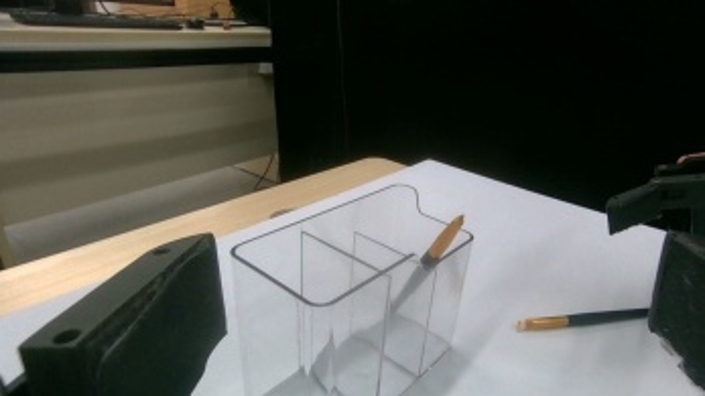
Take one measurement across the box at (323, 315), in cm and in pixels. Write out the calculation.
True span ≈ 14.6 cm
Edge pixels: (244, 392), (428, 215)
Apparent span = √((428 - 244)² + (392 - 215)²) = 255 px
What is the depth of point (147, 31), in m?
1.346
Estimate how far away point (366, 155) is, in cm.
159.7
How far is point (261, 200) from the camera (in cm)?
53.1
